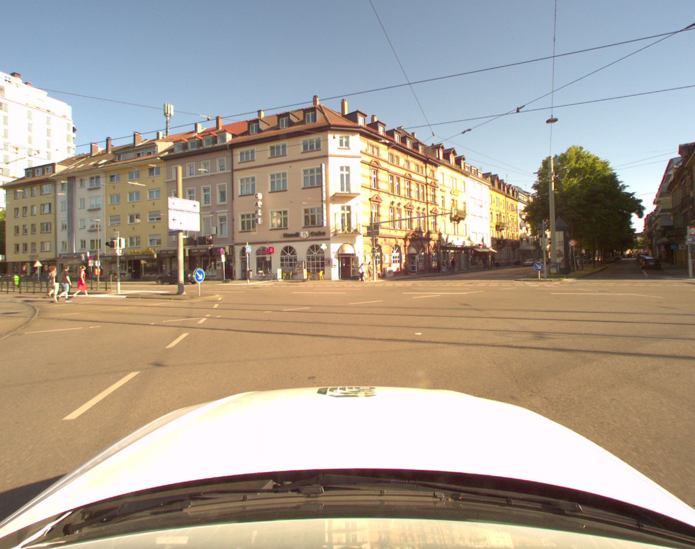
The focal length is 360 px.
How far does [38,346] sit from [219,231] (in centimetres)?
3333

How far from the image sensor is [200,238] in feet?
128

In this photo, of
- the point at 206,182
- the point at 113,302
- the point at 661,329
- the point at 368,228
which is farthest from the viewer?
the point at 206,182

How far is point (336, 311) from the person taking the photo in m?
10.6

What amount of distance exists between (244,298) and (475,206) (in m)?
52.7

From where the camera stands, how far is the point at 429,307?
10887 mm

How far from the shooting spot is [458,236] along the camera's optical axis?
175ft

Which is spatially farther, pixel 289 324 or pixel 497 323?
pixel 289 324

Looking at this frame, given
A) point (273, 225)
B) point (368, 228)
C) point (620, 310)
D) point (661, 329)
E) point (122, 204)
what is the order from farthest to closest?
point (122, 204) → point (273, 225) → point (368, 228) → point (620, 310) → point (661, 329)

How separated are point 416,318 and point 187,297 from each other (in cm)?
1181

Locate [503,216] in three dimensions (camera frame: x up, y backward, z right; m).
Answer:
(11.53, -71.51, 31.21)

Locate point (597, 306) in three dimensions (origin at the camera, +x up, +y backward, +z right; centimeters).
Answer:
(-86, -1010, 694)

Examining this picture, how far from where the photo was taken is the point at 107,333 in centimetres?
810

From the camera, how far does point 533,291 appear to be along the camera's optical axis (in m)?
15.5

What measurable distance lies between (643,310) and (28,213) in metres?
69.8

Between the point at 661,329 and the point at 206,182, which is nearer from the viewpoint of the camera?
the point at 661,329

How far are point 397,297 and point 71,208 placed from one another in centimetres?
5251

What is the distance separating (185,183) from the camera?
40108mm

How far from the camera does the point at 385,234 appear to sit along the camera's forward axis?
1480 inches

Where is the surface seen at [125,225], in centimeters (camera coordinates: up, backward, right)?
(611, -4395, -2790)

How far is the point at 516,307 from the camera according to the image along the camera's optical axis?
10.5 meters

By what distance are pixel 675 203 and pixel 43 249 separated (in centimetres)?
9758

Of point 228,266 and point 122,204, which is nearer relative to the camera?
point 228,266
